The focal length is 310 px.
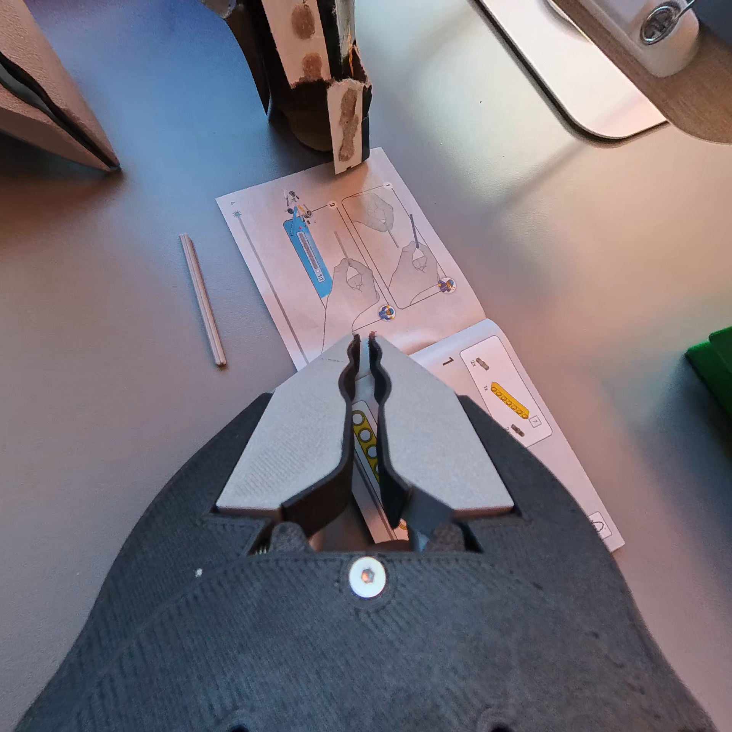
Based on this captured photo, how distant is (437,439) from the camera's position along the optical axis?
0.081m

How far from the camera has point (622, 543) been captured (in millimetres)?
142

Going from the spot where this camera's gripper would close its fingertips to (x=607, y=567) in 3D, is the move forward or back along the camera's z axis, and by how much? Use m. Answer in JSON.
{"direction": "back", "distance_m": 0.098}

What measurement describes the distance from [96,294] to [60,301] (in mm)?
16

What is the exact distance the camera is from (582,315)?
16.9 centimetres

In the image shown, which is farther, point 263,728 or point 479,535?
point 479,535

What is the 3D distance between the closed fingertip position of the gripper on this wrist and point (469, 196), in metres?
0.109

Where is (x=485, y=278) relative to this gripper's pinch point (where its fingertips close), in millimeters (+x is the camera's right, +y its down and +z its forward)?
(66, -34, 16)

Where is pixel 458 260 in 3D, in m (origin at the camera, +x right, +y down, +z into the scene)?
(0.051, -0.058, 0.170)

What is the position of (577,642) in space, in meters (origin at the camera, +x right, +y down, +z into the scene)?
(0.030, 0.039, 0.043)

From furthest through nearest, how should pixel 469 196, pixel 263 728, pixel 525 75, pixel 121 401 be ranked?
pixel 525 75 → pixel 469 196 → pixel 121 401 → pixel 263 728

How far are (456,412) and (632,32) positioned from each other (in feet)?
0.571

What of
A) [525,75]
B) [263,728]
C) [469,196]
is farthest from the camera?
[525,75]

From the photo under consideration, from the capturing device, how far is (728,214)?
19.6cm

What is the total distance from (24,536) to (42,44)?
0.205 meters

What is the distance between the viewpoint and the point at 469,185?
7.20 inches

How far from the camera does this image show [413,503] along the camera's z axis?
6.8cm

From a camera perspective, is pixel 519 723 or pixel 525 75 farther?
pixel 525 75

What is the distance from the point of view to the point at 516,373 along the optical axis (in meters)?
0.157

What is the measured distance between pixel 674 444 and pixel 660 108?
161 millimetres

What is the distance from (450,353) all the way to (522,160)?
138 mm

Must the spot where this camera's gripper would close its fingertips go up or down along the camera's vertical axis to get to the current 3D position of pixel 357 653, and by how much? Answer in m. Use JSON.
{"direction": "down", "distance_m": 0.053}

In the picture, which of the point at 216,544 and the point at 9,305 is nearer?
the point at 216,544

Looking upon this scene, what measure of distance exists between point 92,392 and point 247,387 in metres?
0.067

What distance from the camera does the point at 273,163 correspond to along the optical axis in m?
0.173

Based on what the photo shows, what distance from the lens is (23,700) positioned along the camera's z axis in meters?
0.110

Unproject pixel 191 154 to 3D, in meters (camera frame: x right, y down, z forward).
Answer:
(-0.096, -0.117, 0.170)
